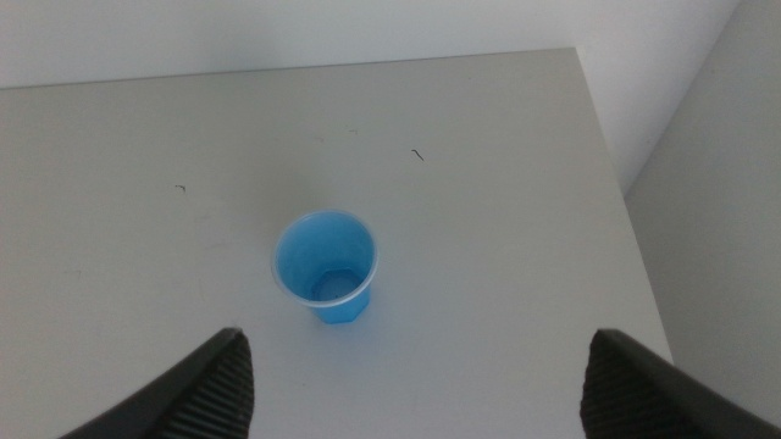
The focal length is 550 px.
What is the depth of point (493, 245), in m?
0.460
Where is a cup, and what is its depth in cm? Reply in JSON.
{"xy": [323, 266], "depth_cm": 43.6}
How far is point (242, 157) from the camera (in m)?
0.515
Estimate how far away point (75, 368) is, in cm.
42.8
